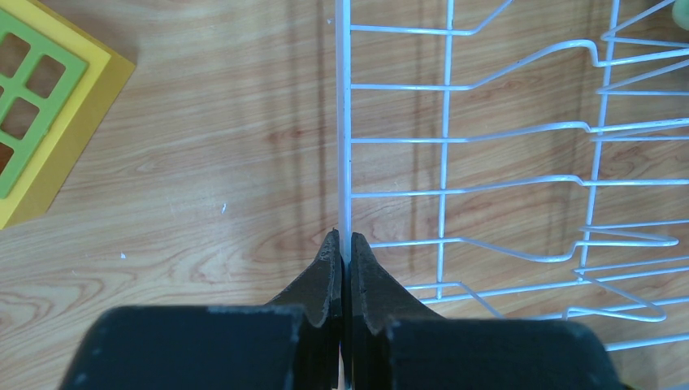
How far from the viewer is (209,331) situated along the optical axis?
3.3cm

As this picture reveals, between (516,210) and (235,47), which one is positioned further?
(516,210)

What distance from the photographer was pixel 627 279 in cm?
29.2

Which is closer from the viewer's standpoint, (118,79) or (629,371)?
(118,79)

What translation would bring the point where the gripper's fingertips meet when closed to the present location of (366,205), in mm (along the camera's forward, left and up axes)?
(79, -11, 12)

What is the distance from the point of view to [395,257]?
0.791 feet

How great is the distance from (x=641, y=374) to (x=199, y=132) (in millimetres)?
423

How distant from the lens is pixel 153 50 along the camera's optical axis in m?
0.18

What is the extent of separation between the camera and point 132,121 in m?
0.19

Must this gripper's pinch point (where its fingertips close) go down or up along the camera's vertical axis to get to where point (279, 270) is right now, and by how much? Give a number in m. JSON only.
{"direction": "down", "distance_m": 0.029}

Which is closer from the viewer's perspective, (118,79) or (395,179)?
(118,79)

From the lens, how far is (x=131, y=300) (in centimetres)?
20.9

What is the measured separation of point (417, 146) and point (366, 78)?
54mm

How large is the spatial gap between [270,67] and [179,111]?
56 mm

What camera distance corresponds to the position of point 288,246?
8.79 inches

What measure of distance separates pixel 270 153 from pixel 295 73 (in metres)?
0.05

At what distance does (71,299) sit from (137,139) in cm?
10.2

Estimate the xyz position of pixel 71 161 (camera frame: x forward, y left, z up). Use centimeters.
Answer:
(18.1, 14.5, 1.9)

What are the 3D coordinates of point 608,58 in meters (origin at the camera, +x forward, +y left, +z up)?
(0.243, -0.181, 0.098)

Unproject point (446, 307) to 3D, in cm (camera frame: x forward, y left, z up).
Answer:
(25.8, -7.0, -8.0)

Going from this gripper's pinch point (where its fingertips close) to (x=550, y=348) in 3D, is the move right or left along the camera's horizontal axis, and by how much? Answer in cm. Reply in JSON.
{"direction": "right", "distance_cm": 2.0}

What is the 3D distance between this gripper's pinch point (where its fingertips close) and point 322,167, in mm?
78

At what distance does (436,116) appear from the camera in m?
0.23

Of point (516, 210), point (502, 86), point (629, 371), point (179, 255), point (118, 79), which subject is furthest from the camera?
point (629, 371)

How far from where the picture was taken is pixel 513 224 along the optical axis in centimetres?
25.6

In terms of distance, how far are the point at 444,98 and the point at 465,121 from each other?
0.073 ft

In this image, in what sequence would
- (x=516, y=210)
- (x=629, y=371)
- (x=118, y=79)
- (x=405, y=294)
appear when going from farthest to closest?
(x=629, y=371) > (x=516, y=210) > (x=118, y=79) > (x=405, y=294)
